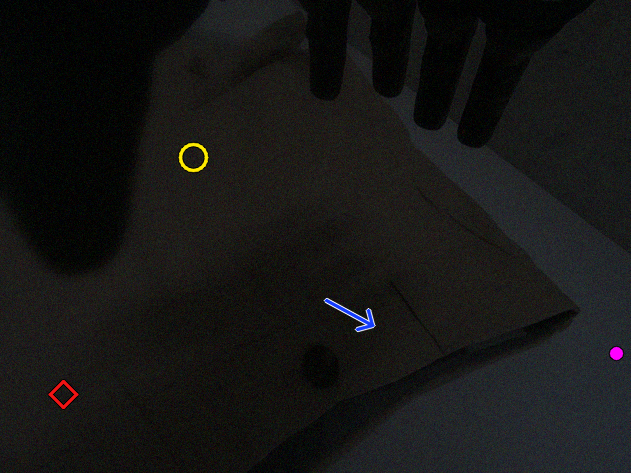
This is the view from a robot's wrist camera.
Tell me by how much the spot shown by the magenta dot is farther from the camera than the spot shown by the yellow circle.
approximately 83 mm
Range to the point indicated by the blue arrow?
approximately 205 mm
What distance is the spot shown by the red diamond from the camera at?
approximately 125 mm
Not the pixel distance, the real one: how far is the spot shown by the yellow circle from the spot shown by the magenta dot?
approximately 381 mm
